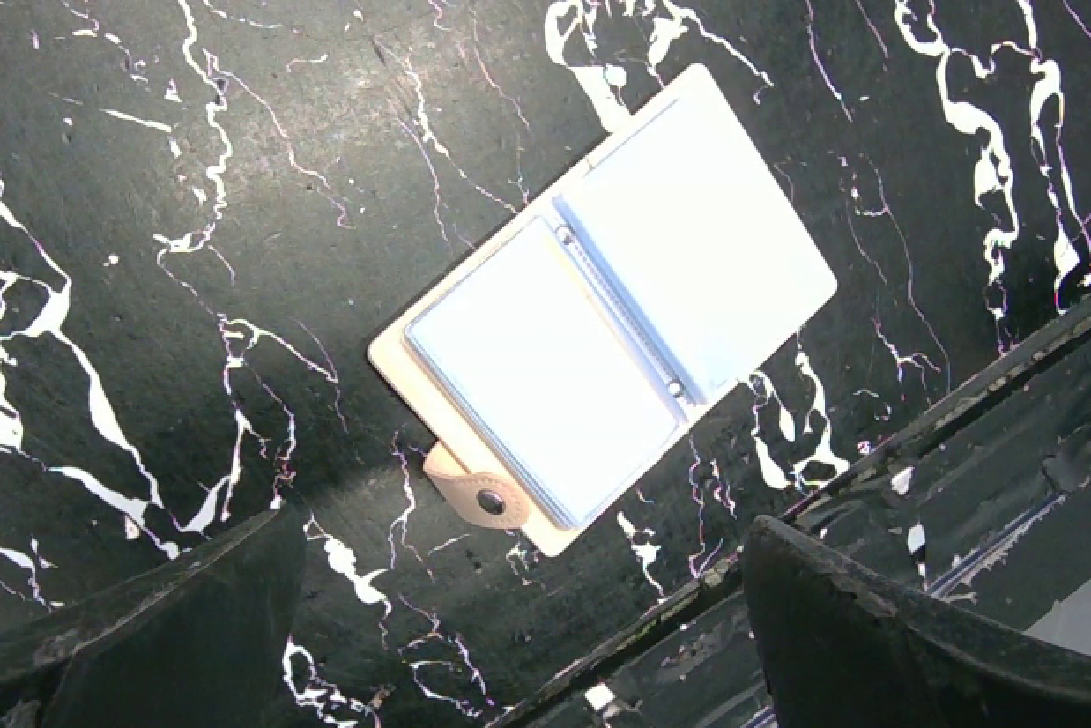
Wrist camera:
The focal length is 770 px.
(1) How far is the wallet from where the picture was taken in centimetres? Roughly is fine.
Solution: It's 27 cm away.
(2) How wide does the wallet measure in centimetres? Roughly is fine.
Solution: Just about 10 cm.
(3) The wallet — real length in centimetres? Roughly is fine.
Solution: Around 17 cm long.
